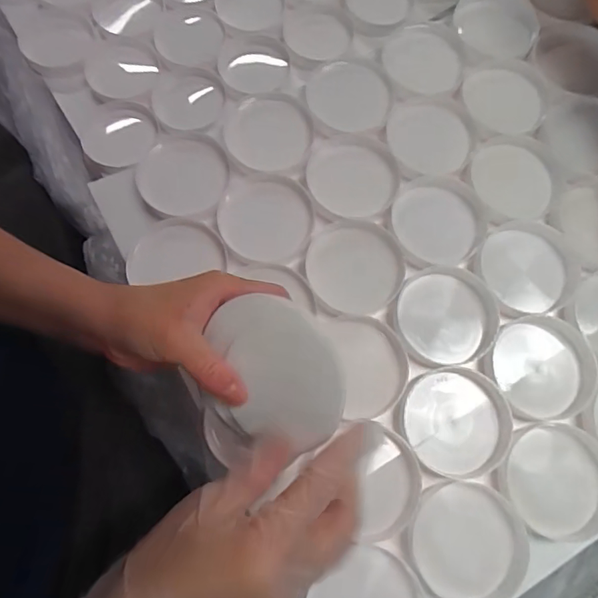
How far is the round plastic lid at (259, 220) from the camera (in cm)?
39.9
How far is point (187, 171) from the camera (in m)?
0.404
